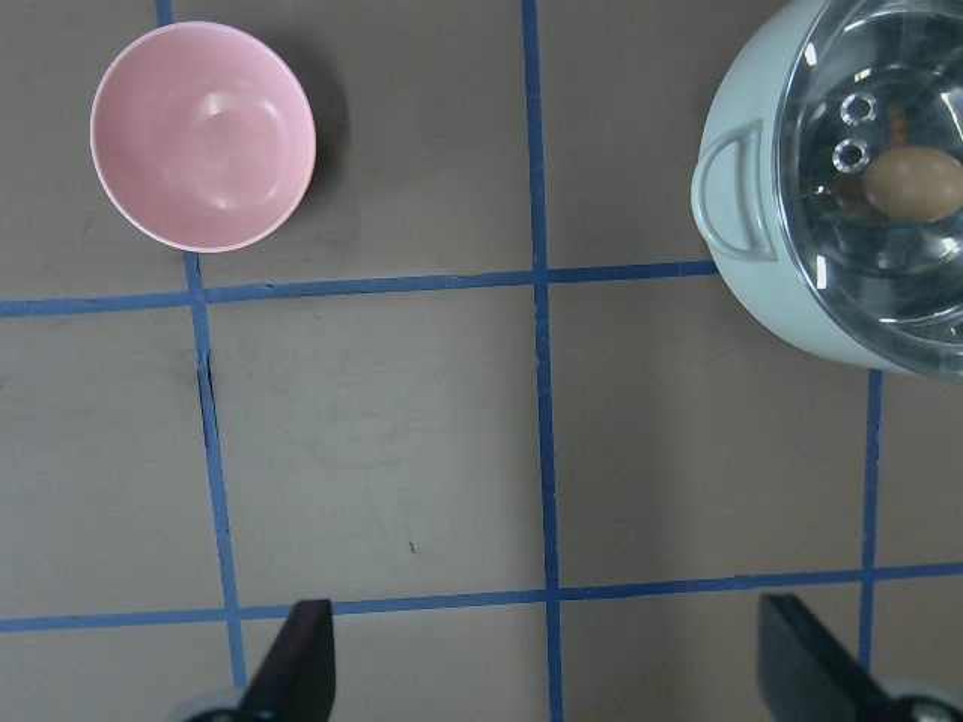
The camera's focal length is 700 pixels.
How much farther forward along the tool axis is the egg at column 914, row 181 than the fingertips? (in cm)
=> 27.2 cm
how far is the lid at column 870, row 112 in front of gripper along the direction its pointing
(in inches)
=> 11.8 in
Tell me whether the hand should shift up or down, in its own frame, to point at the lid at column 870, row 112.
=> Up
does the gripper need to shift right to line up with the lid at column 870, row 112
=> Yes
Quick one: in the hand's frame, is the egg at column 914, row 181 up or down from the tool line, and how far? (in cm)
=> 13.9 cm up
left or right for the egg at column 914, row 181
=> Right
